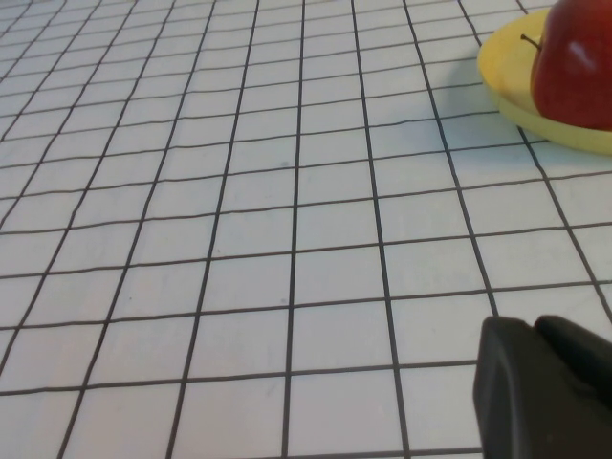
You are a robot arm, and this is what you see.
the surface at (562, 52) ↔ the surface at (593, 250) distance (cm):
12.0
depth to the surface at (241, 275) (cm):
31.6
nearest pick (the surface at (290, 179), the surface at (593, 250)):
surface at (593, 250)
lens-to-surface at (199, 215) distance (cm):
36.0
